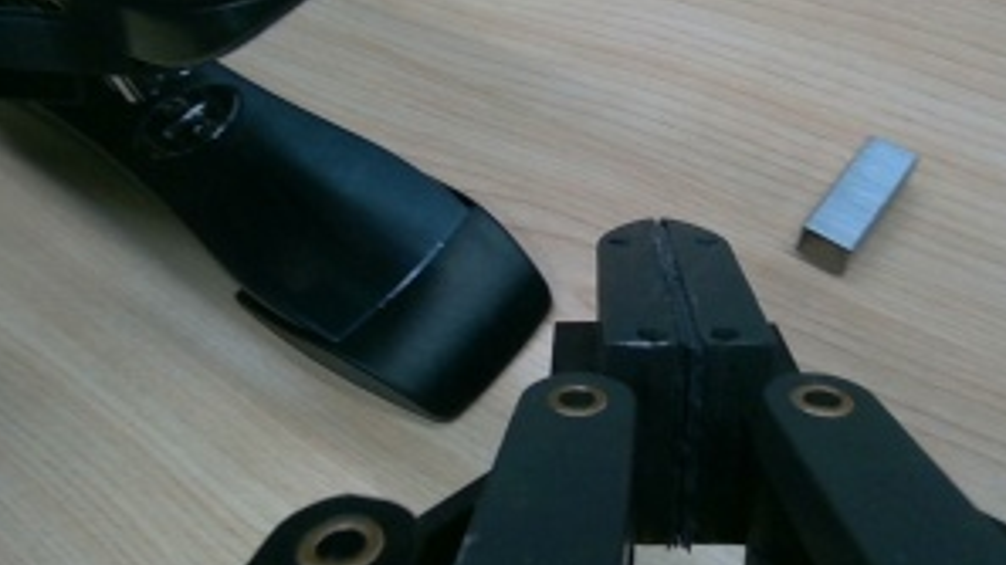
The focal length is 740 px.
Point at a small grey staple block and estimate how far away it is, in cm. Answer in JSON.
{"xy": [841, 221], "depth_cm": 16.9}
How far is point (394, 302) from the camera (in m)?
0.159
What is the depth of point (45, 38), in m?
0.116
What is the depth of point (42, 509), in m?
0.151
